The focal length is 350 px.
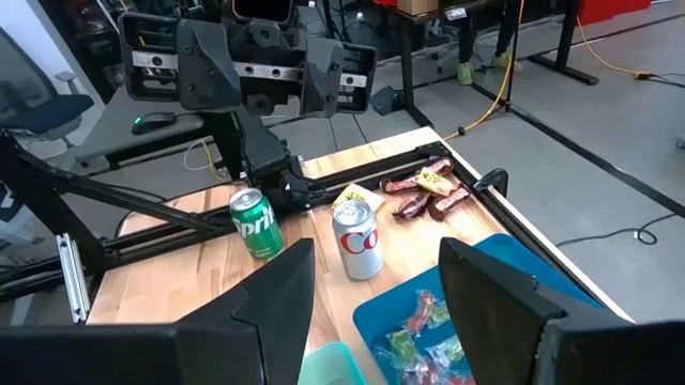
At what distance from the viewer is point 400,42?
2.53m

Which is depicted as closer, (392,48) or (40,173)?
(40,173)

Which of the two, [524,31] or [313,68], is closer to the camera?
[313,68]

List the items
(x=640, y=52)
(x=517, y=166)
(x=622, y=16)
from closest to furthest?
1. (x=517, y=166)
2. (x=640, y=52)
3. (x=622, y=16)

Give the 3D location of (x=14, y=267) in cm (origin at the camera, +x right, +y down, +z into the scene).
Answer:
(-66.8, 15.0, 68.7)

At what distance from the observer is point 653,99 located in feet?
7.80

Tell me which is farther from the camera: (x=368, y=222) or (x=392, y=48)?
(x=392, y=48)

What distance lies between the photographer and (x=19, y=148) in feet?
1.69

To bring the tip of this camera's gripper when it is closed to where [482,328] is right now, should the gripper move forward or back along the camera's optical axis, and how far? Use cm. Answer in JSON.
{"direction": "back", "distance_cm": 3.0}

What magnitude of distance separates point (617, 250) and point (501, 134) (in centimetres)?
107.4

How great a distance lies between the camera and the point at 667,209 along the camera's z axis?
1639 mm

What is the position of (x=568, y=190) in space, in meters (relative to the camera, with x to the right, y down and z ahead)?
(1.170, -0.010, 1.841)

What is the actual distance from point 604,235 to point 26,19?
402.6 centimetres

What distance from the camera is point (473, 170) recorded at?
2.296 feet

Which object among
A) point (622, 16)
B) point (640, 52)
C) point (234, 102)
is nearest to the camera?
point (234, 102)

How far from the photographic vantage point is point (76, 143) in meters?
2.80

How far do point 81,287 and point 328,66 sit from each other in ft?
2.06

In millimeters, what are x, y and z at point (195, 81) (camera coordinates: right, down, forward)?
(-103, -74, 232)

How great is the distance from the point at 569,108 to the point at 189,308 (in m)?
2.76

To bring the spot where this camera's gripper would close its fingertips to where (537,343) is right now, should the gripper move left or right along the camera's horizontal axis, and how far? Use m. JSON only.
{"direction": "right", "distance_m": 0.022}

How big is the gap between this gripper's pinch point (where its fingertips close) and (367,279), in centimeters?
46.3

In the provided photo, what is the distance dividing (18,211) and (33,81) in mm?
1822

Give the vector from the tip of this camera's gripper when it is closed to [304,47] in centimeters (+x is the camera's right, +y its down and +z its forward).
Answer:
(-4.4, -12.8, 15.3)

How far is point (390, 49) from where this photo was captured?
358.6 cm

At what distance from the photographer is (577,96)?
258.2cm

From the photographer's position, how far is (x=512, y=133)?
2.34 meters

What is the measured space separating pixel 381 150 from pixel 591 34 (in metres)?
3.73
